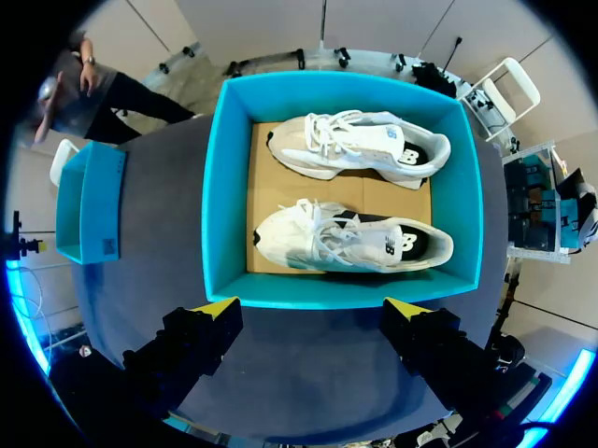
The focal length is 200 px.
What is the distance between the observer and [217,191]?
22.2 cm

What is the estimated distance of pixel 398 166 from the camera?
243 mm

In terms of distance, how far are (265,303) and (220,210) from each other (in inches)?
5.09

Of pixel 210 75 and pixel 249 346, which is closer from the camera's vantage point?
pixel 249 346

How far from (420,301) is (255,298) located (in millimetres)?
327

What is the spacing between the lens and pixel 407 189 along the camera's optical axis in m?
0.339

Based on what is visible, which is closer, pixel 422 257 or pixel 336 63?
pixel 422 257

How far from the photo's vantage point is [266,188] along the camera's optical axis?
0.335 meters

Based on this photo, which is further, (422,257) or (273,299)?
(422,257)

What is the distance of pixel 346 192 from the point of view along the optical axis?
1.109 ft

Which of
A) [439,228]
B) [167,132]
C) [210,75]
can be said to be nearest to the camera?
[439,228]

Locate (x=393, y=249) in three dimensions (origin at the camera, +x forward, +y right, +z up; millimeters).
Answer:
(235, 104, -26)

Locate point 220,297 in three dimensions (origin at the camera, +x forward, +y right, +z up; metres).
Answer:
(0.204, -0.108, -0.080)

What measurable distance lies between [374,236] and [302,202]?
0.107 metres

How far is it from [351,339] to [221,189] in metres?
0.353

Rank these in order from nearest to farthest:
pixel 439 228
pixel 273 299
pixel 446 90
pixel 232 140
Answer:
pixel 273 299, pixel 232 140, pixel 439 228, pixel 446 90

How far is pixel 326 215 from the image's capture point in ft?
0.883

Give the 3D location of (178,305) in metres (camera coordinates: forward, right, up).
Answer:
(0.343, -0.299, -0.171)

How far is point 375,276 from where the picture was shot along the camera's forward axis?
1.014 feet

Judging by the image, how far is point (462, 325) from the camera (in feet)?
1.142

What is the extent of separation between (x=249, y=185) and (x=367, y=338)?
1.234 ft

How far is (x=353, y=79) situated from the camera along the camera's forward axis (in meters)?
0.209

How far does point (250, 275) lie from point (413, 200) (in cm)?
32.7
